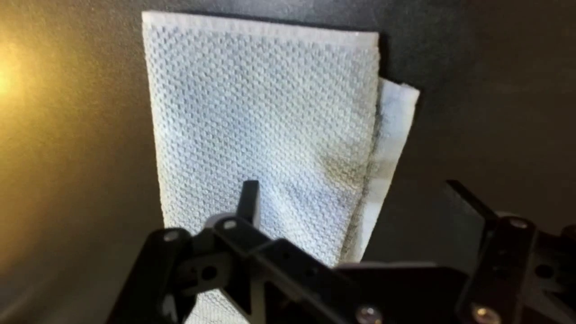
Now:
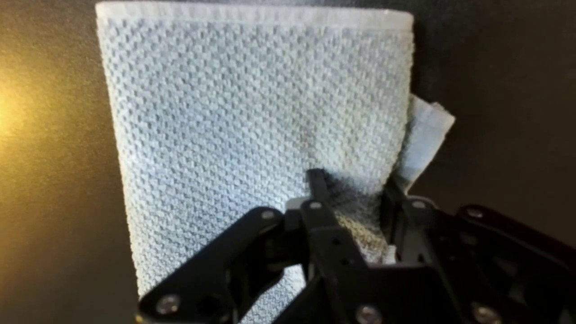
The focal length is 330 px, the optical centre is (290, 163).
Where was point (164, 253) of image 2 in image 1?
[186, 204]
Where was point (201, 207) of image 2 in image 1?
[216, 170]
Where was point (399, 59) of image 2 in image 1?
[366, 67]
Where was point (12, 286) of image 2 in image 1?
[49, 232]
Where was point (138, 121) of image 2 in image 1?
[171, 103]
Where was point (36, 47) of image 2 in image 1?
[84, 37]
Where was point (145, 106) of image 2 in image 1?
[176, 92]
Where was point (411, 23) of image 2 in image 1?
[376, 40]
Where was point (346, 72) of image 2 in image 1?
[328, 75]
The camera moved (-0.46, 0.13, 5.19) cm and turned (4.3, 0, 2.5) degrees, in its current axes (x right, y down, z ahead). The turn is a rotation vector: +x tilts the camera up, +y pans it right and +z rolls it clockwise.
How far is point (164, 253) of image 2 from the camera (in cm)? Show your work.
Same point in image 1: (186, 204)
Lens distortion: small
With the camera's turn undone = (186, 204) rotated by (-4.3, 0, -2.5) degrees = (187, 234)
Shift in x = 187 − 164 = 23 px
Pixels from centre = 187 − 290 = -103 px
Depth = (focal length × move right − pixels from centre × move ahead) ÷ shift = (330 × (-0.46) − (-103) × 5.19) ÷ 23 = (-151.8 − (-534.57)) ÷ 23 = 382.77 ÷ 23 = 16.6 cm
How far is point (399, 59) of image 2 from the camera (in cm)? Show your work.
Same point in image 1: (366, 67)
Lens distortion: small
With the camera's turn undone = (366, 67) rotated by (-4.3, 0, -2.5) degrees = (361, 90)
Shift in x = 361 − 399 = -38 px
Pixels from centre = 361 − 290 = 71 px
Depth = (focal length × move right − pixels from centre × move ahead) ÷ shift = (330 × (-0.46) − 71 × 5.19) ÷ (-38) = (-151.8 − 368.49) ÷ (-38) = -520.29 ÷ (-38) = 13.7 cm
